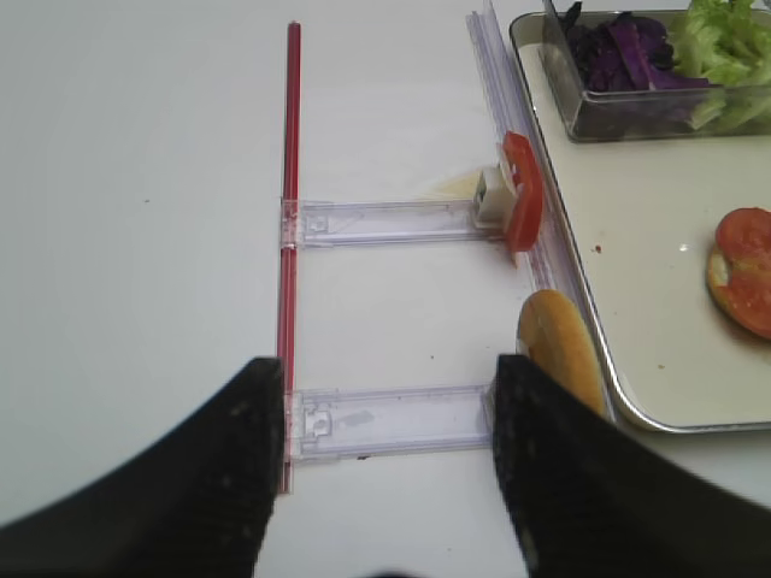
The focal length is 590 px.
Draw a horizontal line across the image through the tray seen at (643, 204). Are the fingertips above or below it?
The fingertips appear below the tray seen at (643, 204) in the image.
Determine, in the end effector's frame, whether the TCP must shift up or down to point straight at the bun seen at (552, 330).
In gripper coordinates, the vertical direction toward the bun seen at (552, 330) is down.
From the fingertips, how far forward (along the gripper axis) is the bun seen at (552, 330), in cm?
Still 13.9 cm.
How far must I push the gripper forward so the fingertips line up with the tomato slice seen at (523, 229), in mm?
240 mm more.
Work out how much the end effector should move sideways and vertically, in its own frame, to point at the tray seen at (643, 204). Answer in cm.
In the gripper frame, pointing the fingers straight at the tray seen at (643, 204) calls for a shift of 18.6 cm to the right and 4.7 cm down.
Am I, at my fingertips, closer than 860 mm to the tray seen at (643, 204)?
yes
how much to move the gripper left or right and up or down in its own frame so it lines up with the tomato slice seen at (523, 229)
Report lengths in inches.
Shift 3.3 in to the right and 1.7 in down.
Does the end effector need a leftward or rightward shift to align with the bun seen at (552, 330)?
Easy: right.
